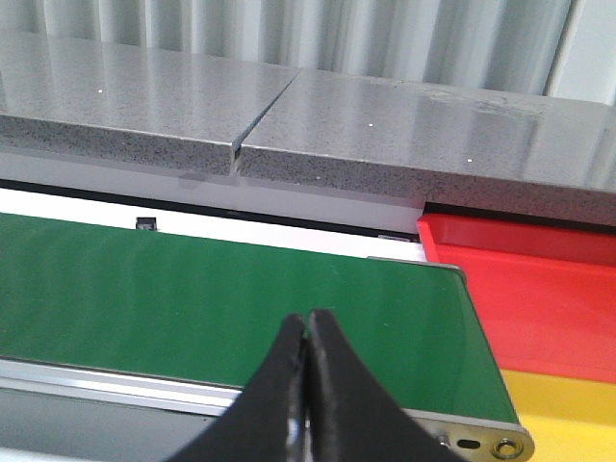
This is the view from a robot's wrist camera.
Operator: how far is the red tray at (539, 290) away from the gripper tips
a) 1.436 meters b) 0.797 meters c) 0.442 meters d) 0.245 meters
Robot: c) 0.442 meters
